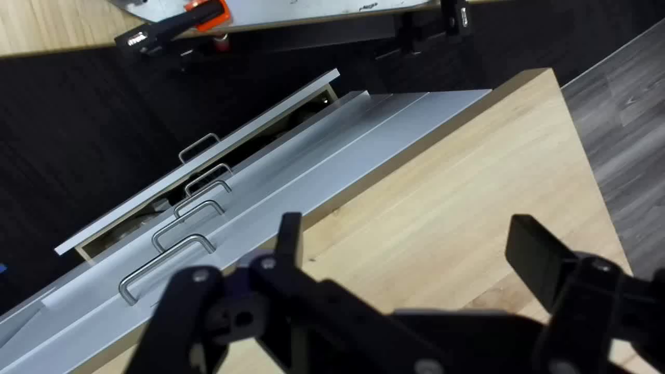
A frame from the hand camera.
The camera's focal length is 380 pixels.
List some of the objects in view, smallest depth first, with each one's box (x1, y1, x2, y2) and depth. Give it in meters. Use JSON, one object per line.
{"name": "orange clamp", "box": [184, 0, 231, 32], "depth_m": 0.370}
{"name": "white drawer cabinet", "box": [0, 71, 488, 373], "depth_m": 0.401}

